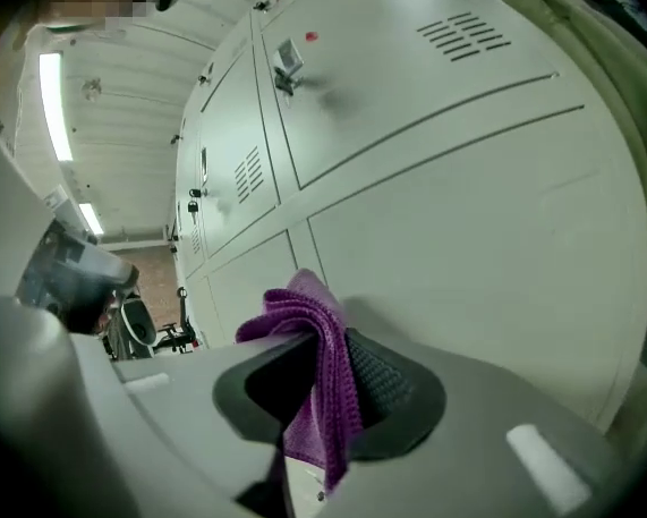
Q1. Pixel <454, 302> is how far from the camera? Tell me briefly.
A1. Roughly 99 mm.

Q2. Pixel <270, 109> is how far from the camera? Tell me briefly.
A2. Roughly 180 mm.

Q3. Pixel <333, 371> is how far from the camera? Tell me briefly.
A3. Roughly 91 mm.

